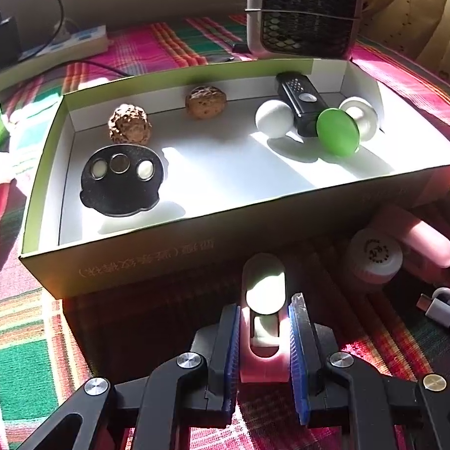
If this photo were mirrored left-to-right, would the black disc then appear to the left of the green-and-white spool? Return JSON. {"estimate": "no"}
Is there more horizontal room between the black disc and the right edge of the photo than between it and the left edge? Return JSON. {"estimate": "yes"}
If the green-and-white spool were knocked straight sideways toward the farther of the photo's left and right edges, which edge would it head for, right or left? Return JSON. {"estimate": "left"}
